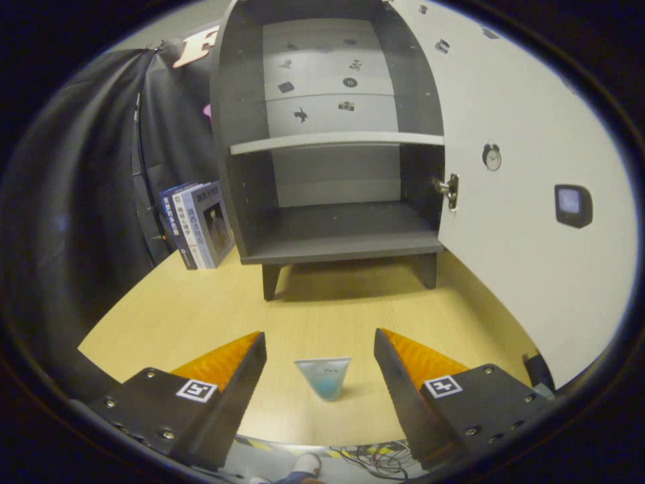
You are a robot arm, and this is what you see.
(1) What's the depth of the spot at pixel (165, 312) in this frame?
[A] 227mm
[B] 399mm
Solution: [B]
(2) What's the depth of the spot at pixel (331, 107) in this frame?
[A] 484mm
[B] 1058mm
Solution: [A]
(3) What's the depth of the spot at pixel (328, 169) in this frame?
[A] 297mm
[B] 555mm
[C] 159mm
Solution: [B]
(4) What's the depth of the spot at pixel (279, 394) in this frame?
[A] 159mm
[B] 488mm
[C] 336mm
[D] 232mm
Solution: [D]
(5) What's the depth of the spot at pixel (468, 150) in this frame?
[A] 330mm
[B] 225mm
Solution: [B]
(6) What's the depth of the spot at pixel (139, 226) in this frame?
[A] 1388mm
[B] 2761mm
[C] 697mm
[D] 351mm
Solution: [C]
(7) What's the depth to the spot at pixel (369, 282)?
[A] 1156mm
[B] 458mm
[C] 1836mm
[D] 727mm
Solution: [B]
